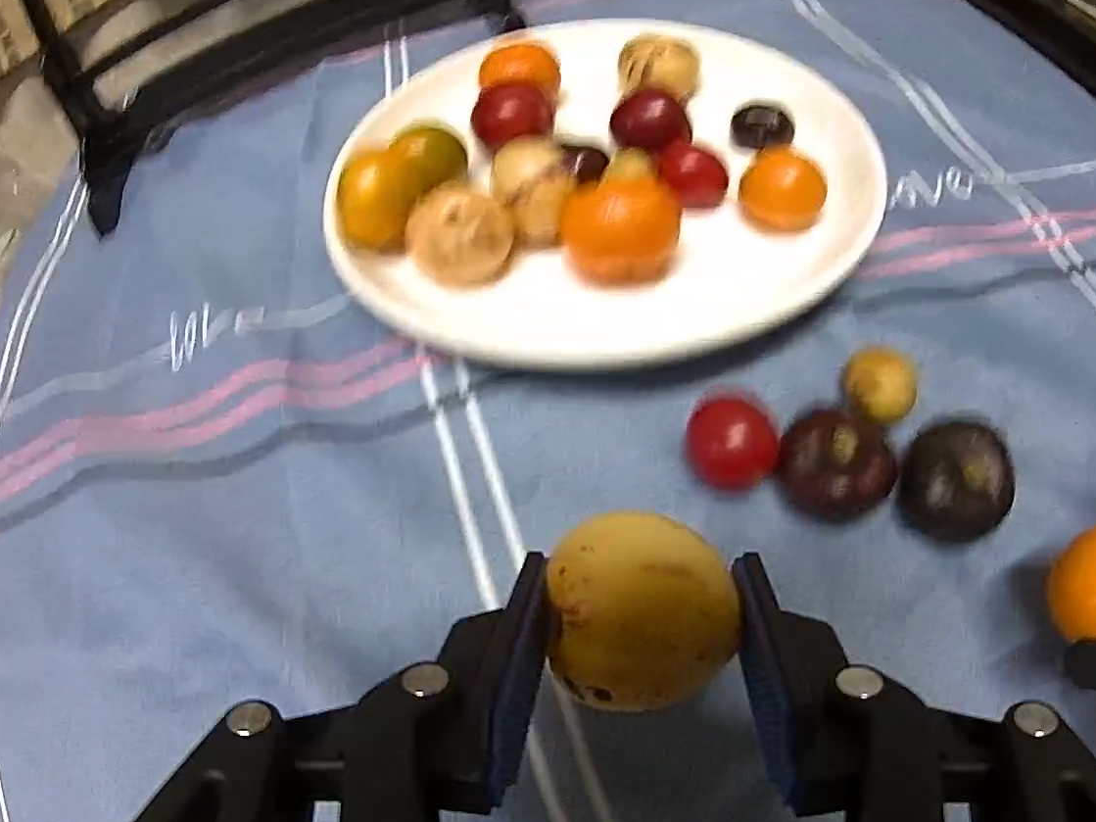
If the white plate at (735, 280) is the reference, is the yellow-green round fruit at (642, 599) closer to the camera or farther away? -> closer
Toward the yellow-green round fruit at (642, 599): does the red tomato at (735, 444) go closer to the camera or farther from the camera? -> closer
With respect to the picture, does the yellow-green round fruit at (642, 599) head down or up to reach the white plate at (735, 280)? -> up
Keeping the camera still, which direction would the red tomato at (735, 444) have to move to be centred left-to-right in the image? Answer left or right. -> left
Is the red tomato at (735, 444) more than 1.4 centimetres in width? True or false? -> true
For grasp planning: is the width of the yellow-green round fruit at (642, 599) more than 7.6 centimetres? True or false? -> false
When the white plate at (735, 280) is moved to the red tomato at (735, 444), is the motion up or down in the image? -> down
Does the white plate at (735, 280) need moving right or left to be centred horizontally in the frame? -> left
